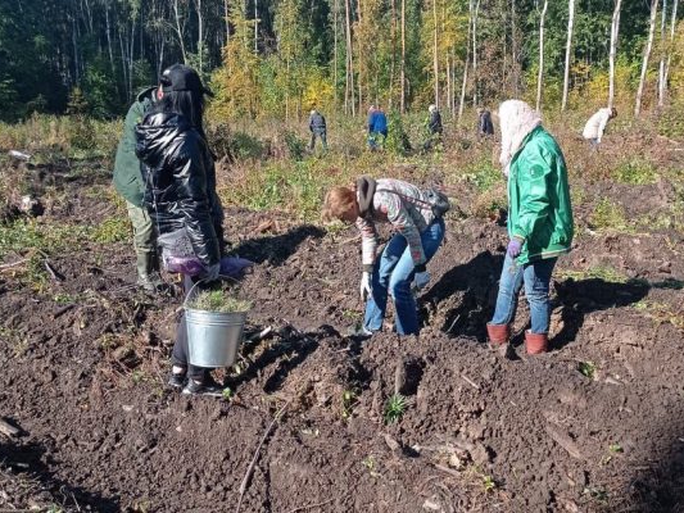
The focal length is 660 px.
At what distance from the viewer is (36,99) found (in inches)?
1750

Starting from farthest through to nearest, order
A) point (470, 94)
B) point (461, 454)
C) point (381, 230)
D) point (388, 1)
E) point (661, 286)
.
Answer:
point (388, 1)
point (470, 94)
point (381, 230)
point (661, 286)
point (461, 454)

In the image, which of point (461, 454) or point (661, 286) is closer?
point (461, 454)

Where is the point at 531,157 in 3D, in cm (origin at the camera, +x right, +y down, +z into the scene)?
(127, -67, 438)

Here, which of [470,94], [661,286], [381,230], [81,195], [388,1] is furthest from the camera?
[388,1]

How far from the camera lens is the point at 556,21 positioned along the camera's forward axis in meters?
40.5

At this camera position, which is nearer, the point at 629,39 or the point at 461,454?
the point at 461,454

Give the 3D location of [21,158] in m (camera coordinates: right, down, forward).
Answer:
(-7.07, -2.17, 14.73)

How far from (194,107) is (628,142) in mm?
11887

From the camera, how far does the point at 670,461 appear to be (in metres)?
3.08

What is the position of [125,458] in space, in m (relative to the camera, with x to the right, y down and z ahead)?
(-1.17, 1.09, 3.59)

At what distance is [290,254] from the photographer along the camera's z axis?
761 centimetres

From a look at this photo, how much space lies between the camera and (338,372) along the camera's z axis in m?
3.84

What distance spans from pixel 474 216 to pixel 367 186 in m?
3.81

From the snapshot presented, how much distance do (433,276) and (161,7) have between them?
6284 centimetres

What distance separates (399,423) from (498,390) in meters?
0.58

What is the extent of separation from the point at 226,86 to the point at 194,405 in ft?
112

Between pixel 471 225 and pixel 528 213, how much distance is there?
10.1 ft

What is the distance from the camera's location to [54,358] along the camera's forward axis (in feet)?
14.4

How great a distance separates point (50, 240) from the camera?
801 centimetres

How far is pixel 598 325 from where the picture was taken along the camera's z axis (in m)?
5.18

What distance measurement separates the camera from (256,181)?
1103 centimetres

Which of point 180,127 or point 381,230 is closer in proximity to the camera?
point 180,127
